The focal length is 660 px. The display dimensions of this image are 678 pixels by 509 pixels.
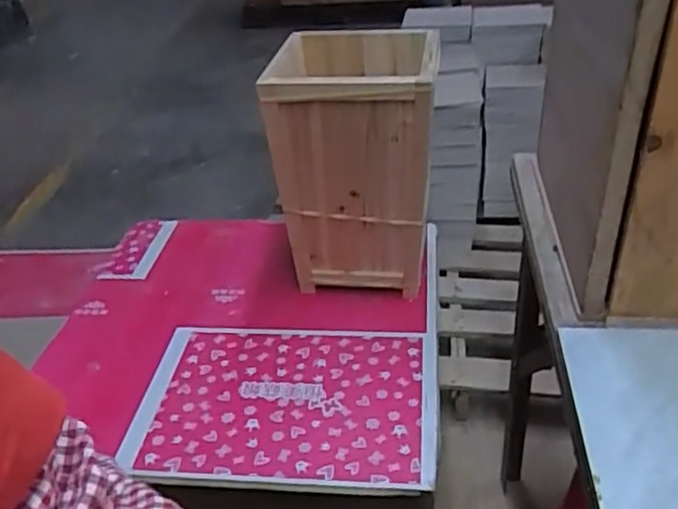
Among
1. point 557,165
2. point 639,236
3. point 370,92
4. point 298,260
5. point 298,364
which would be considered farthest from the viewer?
point 298,260

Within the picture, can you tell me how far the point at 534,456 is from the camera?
4.710 feet

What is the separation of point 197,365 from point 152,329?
7.50 inches

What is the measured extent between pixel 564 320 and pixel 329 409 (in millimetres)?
396

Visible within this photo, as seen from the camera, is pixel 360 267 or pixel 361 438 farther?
pixel 360 267

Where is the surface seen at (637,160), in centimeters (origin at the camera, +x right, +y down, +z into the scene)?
(24.4, -7.7, 54.2)

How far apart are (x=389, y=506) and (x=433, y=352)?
0.837 feet

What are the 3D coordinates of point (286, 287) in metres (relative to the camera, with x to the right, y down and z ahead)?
(-0.093, 0.059, 1.183)

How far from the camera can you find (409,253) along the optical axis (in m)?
1.06

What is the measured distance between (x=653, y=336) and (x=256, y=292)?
730 mm

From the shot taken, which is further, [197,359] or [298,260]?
[298,260]

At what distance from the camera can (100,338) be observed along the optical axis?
1160 mm

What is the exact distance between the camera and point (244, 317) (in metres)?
1.12

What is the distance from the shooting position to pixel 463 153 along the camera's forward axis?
1.62 metres

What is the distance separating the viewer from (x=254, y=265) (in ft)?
4.04

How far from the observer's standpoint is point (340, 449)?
0.86 m

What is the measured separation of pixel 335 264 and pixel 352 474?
0.38 metres

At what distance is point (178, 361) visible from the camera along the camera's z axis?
1033 millimetres

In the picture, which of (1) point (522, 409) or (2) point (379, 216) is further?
(1) point (522, 409)

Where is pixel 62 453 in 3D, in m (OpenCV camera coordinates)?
(-0.140, 0.101, 0.335)

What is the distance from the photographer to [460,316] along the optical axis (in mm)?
1628

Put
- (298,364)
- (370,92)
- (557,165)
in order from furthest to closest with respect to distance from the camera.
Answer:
(298,364) → (370,92) → (557,165)

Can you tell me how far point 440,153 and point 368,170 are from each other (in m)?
0.67
